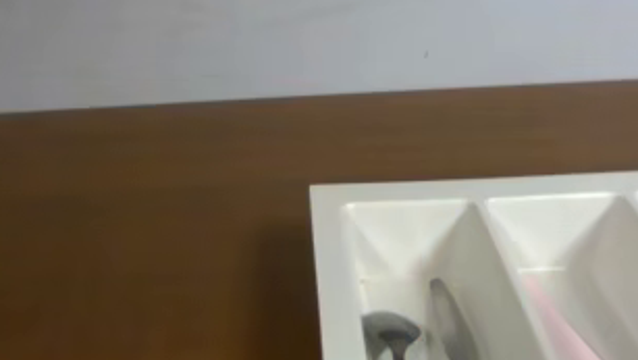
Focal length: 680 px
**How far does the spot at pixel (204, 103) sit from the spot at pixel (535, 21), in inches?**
11.8 in

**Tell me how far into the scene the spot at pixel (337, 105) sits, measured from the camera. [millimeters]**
602 mm

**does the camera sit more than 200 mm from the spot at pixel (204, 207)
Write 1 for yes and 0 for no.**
1

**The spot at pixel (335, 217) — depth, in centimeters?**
36.3 cm

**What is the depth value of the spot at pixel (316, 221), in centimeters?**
35.9 cm

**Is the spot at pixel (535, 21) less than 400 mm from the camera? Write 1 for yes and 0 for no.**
0

